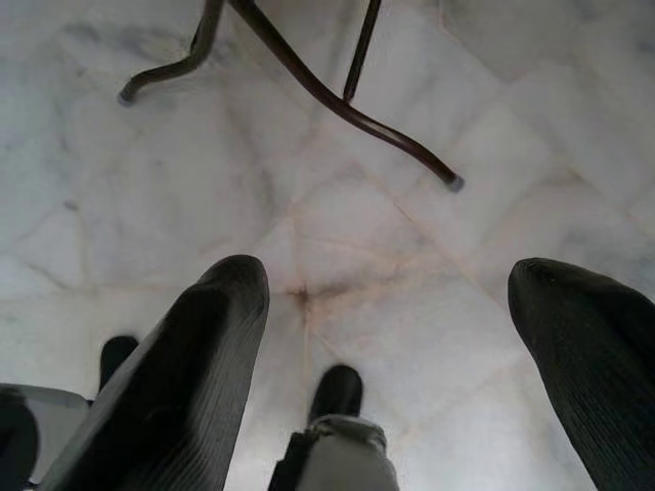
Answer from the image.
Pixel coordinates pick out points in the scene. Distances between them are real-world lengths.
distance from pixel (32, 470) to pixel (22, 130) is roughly 771 mm
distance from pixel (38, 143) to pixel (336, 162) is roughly 612 mm
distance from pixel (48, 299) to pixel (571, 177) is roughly 941 mm
